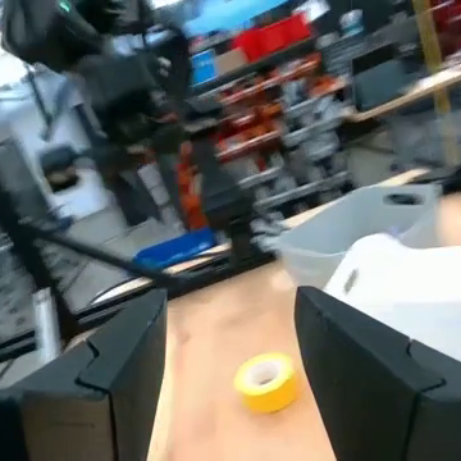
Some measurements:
Input: Find the true width of the yellow tape at (266, 384). Give it in meters. Digits only.
Output: 0.058
Input: How far is the bin at (380, 209) from me, looking through this camera in meters? Digits only.
Output: 0.617
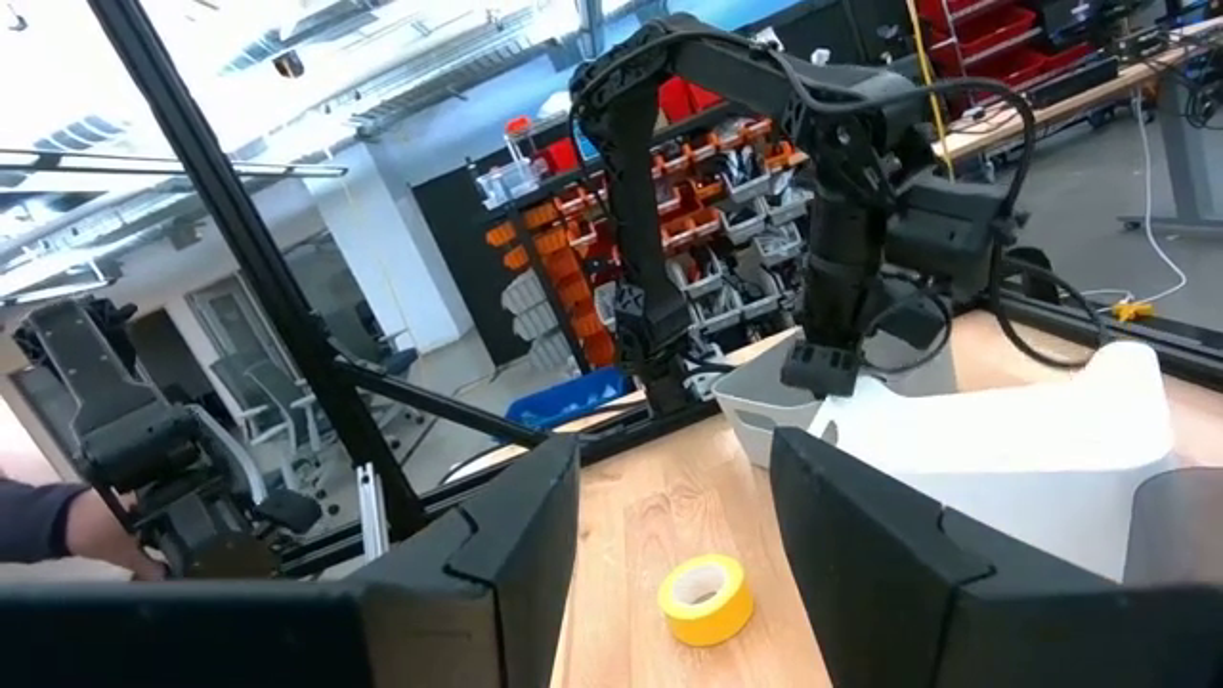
Input: How far is the yellow tape at (702, 593) from me, looking through this camera in meters? Digits only.
Output: 0.435
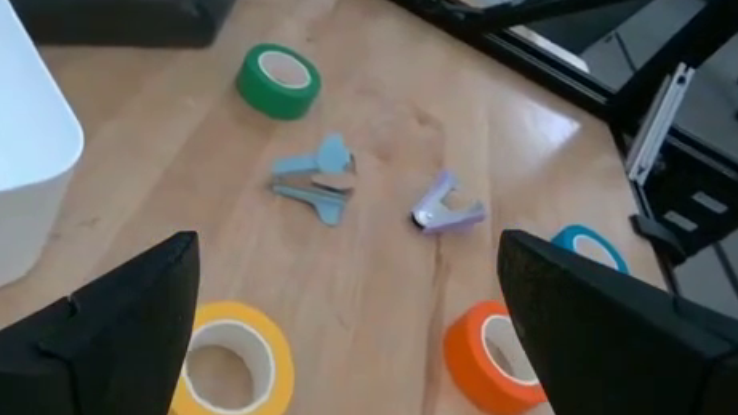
Input: How far is the yellow tape at (232, 327) from me, looking through this camera in meters? Digits only.
Output: 0.240
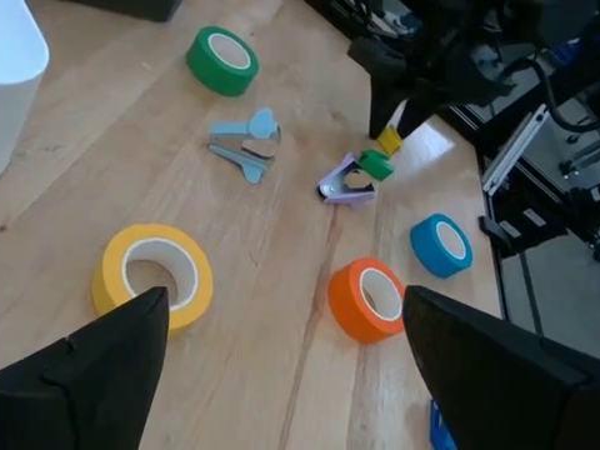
Input: How far is the green tape at (223, 60) from me, looking through this camera in meters? Digits only.
Output: 0.349
